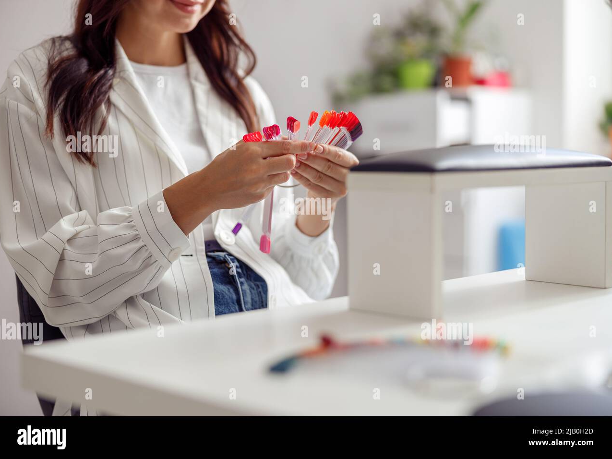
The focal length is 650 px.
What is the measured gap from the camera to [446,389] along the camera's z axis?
0.43 metres

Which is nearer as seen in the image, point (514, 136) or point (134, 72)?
point (134, 72)

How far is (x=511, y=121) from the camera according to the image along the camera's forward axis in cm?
298

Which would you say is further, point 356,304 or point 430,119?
point 430,119

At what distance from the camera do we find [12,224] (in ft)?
3.30

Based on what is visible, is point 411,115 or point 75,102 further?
point 411,115

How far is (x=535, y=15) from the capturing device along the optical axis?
9.94 feet

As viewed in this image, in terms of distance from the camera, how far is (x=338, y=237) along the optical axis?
8.79 feet

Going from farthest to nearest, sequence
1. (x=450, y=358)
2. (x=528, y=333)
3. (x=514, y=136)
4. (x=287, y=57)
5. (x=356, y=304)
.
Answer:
1. (x=514, y=136)
2. (x=287, y=57)
3. (x=356, y=304)
4. (x=528, y=333)
5. (x=450, y=358)

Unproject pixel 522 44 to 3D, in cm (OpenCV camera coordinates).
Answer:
(103, -88, 310)

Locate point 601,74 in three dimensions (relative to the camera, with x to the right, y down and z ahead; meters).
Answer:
(1.40, -0.73, 3.09)

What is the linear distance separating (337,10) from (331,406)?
249 centimetres

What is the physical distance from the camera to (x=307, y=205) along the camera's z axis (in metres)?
1.21

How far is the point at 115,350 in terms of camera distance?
21.2 inches

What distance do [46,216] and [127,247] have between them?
0.18 meters

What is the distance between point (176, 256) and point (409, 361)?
0.53 meters

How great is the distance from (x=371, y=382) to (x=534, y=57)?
2949mm

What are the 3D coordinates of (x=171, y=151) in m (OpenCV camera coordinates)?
(-0.23, -0.13, 1.13)

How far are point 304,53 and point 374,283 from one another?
1.98 metres

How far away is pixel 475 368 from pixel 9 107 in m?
0.88

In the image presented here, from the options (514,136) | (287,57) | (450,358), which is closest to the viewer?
(450,358)

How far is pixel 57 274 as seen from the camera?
981mm
